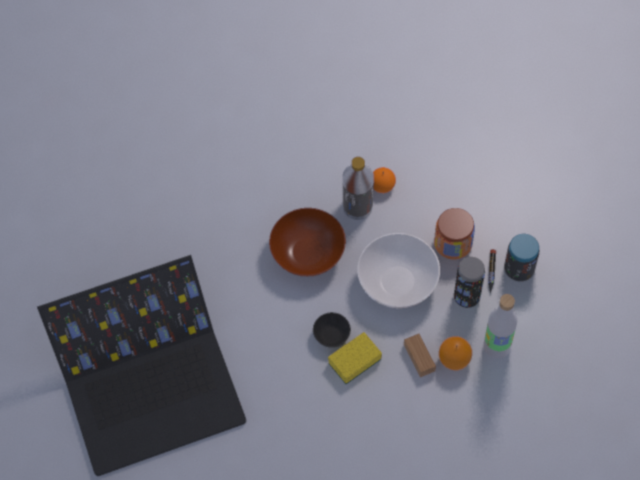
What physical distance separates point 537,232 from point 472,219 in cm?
18.2

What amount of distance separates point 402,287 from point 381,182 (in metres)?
0.25

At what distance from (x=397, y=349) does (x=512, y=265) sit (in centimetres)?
31.1

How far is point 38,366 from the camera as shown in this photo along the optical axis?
312.0 centimetres

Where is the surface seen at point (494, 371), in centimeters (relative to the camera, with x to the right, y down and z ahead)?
(37.6, 28.3, 309.5)

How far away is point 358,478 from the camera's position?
2.99 m

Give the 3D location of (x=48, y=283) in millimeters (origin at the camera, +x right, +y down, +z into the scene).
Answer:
(-607, 97, 3212)

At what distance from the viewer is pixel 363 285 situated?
3.15m

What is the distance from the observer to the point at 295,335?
3.14 m

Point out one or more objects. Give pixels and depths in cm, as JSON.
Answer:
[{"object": "bowl", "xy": [307, 241], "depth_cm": 324.5}, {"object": "sponge", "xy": [355, 358], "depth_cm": 307.8}]

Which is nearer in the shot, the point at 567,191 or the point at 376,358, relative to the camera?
the point at 376,358

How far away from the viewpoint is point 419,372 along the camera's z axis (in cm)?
307.6

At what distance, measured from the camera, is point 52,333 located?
3.01 meters

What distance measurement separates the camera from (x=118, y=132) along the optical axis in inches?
133.58

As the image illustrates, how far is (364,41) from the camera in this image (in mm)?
3500

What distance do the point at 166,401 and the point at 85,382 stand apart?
0.18 metres

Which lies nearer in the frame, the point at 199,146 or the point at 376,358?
the point at 376,358

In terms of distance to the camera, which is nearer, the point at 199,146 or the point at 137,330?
the point at 137,330
